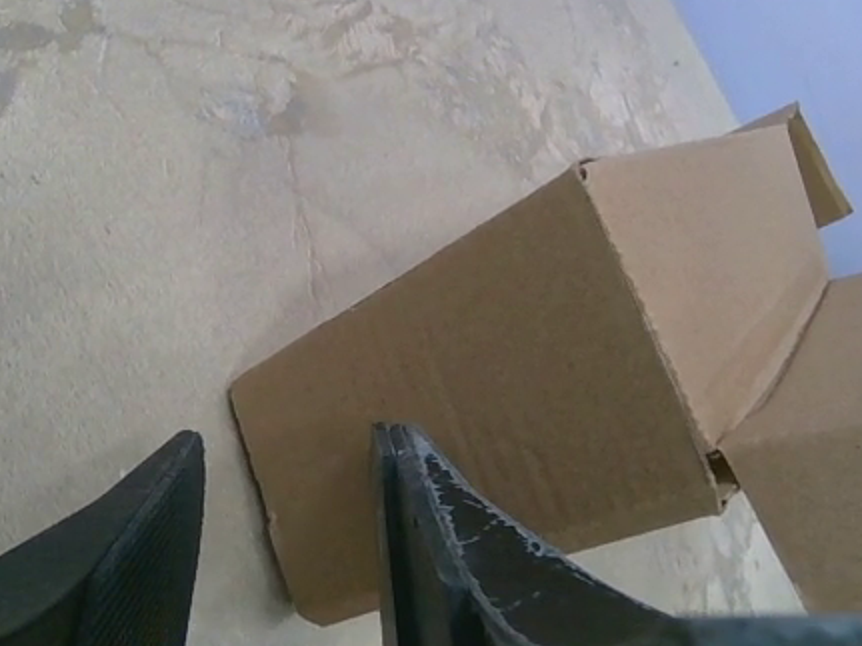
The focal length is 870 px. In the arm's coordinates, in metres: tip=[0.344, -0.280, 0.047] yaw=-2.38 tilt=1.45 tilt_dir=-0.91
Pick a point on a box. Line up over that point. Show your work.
Box: at (623, 349)
Going straight down, the gripper lands at: (179, 493)
Gap right in the picture ≈ 0.021 m
Gap up in the picture ≈ 0.005 m
Picture right, in the arm's axes = (cos(yaw), sin(yaw)) = (cos(-2.38), sin(-2.38)) = (-0.724, -0.690)
Picture up, in the arm's axes = (-sin(yaw), cos(yaw)) = (0.690, -0.724)
Move = gap right × picture right + gap up × picture up = 0.021 × (-0.724, -0.690) + 0.005 × (0.690, -0.724) = (-0.012, -0.018) m
Goal = tip + move = (0.344, -0.280) + (-0.012, -0.018) = (0.332, -0.298) m
Length of the move = √((-0.012)² + (-0.018)²) = 0.022 m
Already lined up (within 0.02 m)? 0.022 ≥ 0.02, so no
